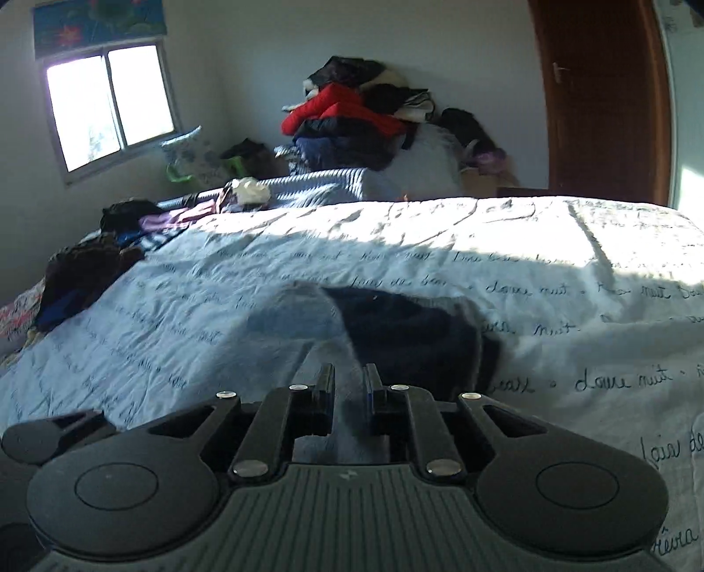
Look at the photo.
Which is further into the scene, the surface at x=111, y=196 or the surface at x=259, y=71?
The surface at x=259, y=71
distance from the surface at x=304, y=233 to the surface at x=507, y=285, in m? Roughly is fine.
~0.4 m
Would the surface at x=277, y=199 be farther from the viewpoint than the surface at x=234, y=24? Answer yes or no.
No
I'm wondering how far the surface at x=277, y=199 is from the surface at x=111, y=196. Report lengths in m. Roughly is fine.
~1.6 m
